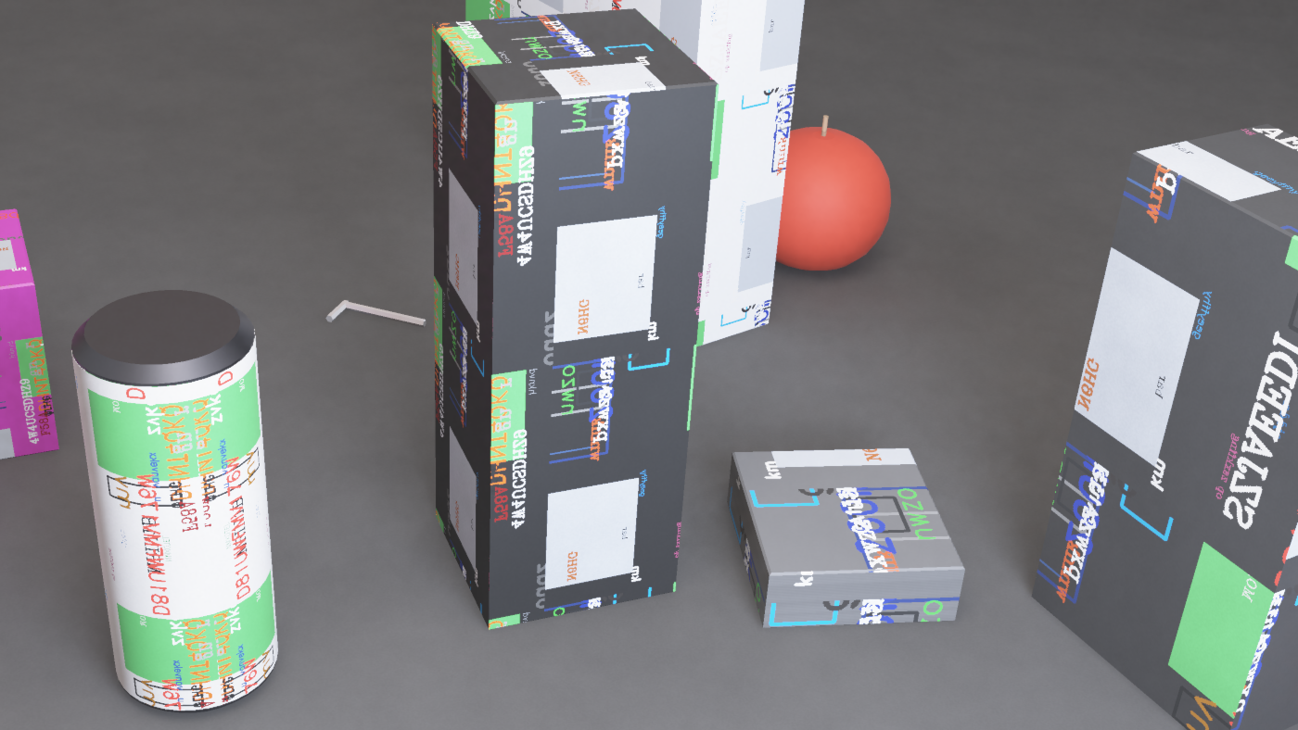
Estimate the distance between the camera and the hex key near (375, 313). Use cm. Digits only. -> 77.3
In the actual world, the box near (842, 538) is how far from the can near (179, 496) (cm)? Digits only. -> 24.0
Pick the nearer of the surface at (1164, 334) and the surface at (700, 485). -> surface at (1164, 334)
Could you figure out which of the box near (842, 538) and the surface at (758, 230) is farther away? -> surface at (758, 230)
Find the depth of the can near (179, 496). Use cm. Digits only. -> 49.5
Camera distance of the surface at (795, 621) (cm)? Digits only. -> 59.7
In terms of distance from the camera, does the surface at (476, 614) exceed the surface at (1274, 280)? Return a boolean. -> true
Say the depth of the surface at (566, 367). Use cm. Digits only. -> 54.2
